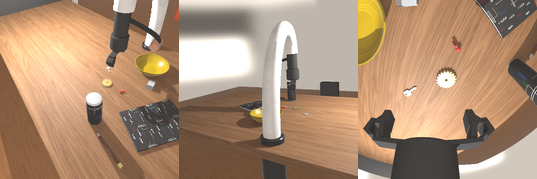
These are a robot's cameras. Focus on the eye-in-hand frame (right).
Q1. how far forward must the claw go to be level with the gear at (x=445, y=76)
A1. 11.7 centimetres.

Q2. Need the left-right offset of the key at (x=409, y=92) wrt the fingertips.
A2. 5.6 centimetres left.

Q3. Is the can at (x=531, y=83) positioned to the left or right of the gripper in this frame?
A3. Right.

